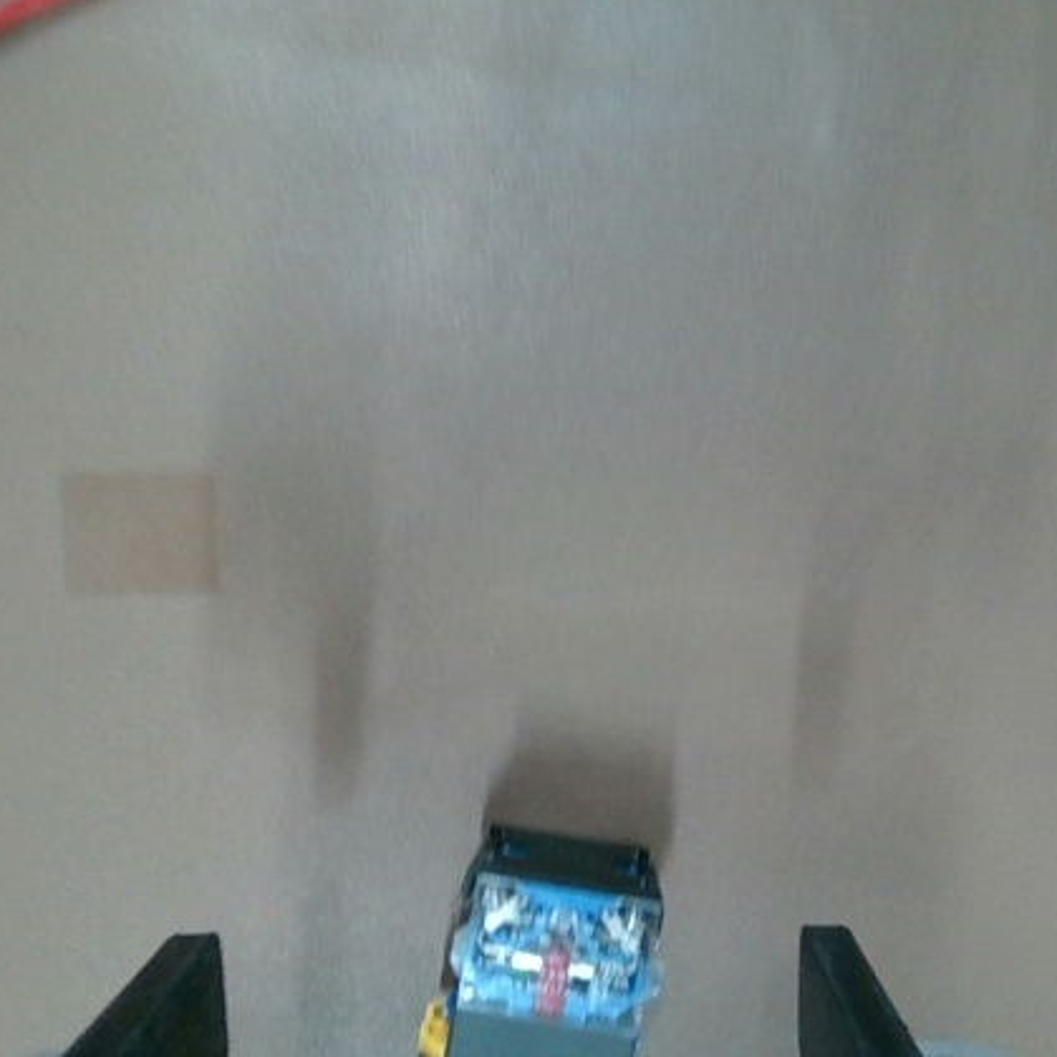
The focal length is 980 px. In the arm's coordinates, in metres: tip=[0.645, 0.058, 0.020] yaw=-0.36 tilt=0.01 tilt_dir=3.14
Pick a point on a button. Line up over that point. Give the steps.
Button: pixel (548, 980)
Going straight down, the gripper lands at: (518, 943)
Offset right in the picture ≈ 0.006 m
Offset up in the picture ≈ -0.006 m
Picture right, in the arm's axes = (cos(yaw), sin(yaw)) = (cos(-0.36), sin(-0.36)) = (0.936, -0.352)
Picture up, in the arm's axes = (-sin(yaw), cos(yaw)) = (0.352, 0.936)
Move = offset right * picture right + offset up * picture up = 0.006 * (0.936, -0.352) + (-0.006) * (0.352, 0.936) = (0.004, -0.008) m
Target = tip + move = (0.645, 0.058) + (0.004, -0.008) = (0.649, 0.050) m
Length of the move = sqrt(0.004^2 + (-0.008)^2) = 0.009 m
Lined up already (within 0.02 m)? 0.009 < 0.02, so yes
